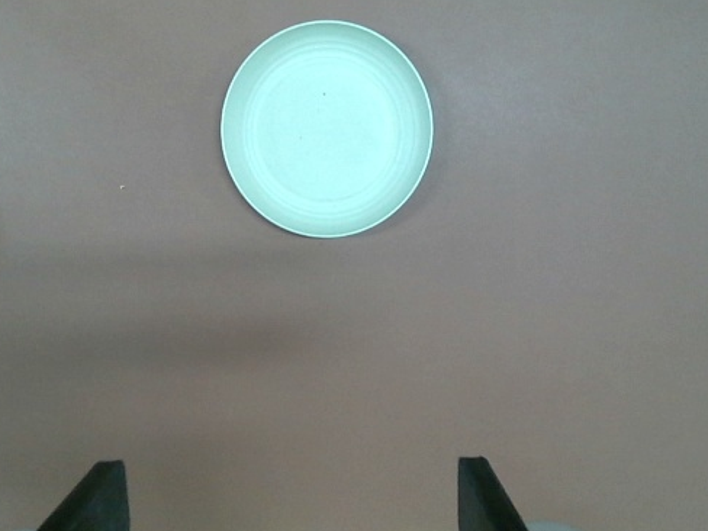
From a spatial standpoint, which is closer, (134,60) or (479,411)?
(134,60)

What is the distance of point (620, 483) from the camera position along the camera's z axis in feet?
2.258

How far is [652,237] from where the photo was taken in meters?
0.637

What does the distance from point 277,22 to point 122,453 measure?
54.1 cm

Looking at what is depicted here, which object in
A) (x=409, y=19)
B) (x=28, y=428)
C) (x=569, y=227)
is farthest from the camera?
(x=28, y=428)

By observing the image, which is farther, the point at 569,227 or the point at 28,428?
the point at 28,428

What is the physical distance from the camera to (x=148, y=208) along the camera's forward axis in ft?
2.063

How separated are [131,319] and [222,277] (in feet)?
0.402

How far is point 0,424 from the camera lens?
674mm

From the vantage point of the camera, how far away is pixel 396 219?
632mm

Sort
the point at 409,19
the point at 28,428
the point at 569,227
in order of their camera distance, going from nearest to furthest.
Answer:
1. the point at 409,19
2. the point at 569,227
3. the point at 28,428

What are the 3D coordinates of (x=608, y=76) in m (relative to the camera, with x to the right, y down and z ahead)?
(0.271, -0.202, 0.607)

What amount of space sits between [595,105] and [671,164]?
0.350ft

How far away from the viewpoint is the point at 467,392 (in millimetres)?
667

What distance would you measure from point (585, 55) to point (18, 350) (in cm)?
73.0

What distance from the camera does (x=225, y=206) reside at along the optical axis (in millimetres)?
629

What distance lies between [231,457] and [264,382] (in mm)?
108

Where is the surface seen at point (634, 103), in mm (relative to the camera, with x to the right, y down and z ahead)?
(301, -174, 612)

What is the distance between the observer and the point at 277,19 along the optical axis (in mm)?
594

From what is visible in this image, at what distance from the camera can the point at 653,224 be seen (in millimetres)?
634

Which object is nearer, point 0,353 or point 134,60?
point 134,60

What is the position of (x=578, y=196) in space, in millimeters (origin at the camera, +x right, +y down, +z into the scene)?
(247, -76, 629)

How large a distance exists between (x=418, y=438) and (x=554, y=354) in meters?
0.188
